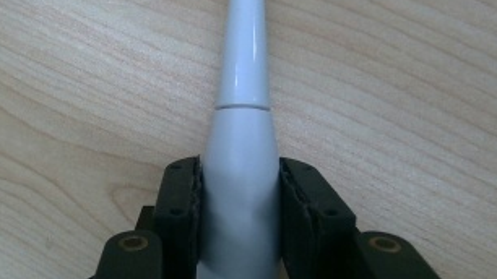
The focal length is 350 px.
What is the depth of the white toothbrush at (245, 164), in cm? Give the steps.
Physical size ~ 1.9 cm
Endpoints: (202, 162), (278, 166)
Apparent size = sqrt((278 - 202)**2 + (166 - 162)**2) = 76 px
Distance = focal length * physical size / apparent size = 350 * 1.9 / 76 = 8.8 cm
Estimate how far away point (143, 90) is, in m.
0.12
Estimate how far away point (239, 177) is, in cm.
8.4
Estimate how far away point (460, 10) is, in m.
0.11
